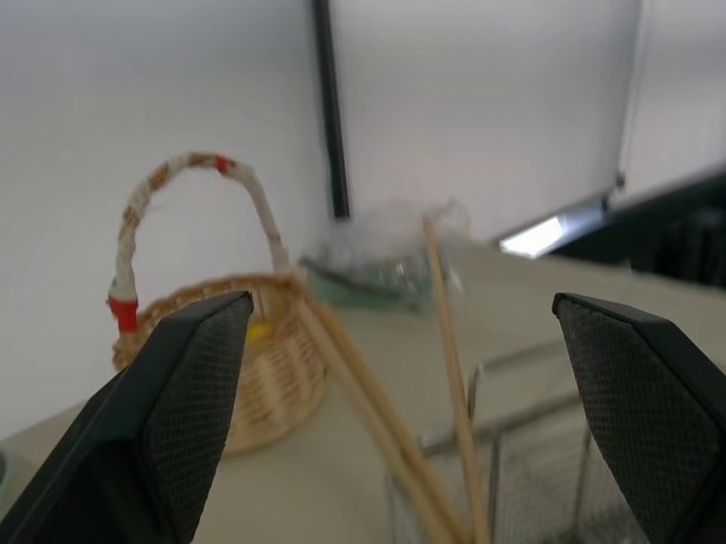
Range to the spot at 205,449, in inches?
approx. 2.9 inches
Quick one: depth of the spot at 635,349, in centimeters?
approx. 7.4 centimeters
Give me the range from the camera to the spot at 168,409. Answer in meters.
approx. 0.063 meters
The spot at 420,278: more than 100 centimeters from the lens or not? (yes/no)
no
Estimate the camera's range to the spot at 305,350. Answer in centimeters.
approx. 41.8 centimeters
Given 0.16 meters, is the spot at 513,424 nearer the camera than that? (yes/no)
no
